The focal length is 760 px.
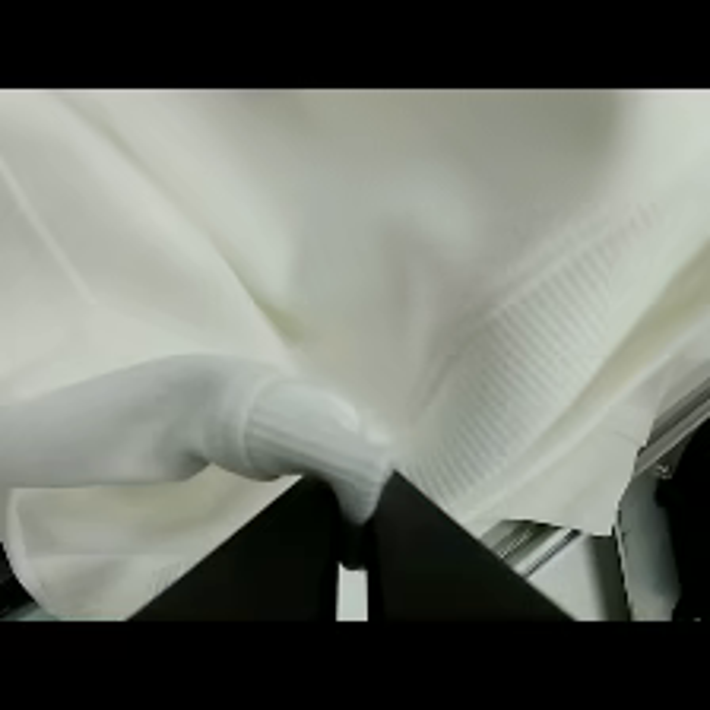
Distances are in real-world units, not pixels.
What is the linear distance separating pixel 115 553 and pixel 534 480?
21.2 centimetres

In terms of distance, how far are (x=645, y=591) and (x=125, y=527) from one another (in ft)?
1.163

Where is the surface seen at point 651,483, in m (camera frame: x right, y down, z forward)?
(0.190, 0.069, 0.452)

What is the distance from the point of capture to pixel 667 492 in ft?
1.503

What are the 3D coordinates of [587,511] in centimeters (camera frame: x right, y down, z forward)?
(13.7, 7.7, 40.5)

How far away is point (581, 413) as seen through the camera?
38.9 centimetres

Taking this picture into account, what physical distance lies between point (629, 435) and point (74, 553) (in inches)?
11.77

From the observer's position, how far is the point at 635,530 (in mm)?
457

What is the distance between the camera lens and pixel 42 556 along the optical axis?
0.252 meters

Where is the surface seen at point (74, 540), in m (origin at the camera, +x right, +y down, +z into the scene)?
(-0.087, 0.059, 0.257)

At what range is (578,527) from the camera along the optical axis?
40.3 centimetres

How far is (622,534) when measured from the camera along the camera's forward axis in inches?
17.82

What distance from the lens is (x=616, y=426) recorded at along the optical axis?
1.358ft

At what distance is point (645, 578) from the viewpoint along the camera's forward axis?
0.475 metres

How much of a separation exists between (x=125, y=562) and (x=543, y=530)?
240 mm

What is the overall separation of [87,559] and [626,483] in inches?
11.52

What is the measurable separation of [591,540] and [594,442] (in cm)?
6.9

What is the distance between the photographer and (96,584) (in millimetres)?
259
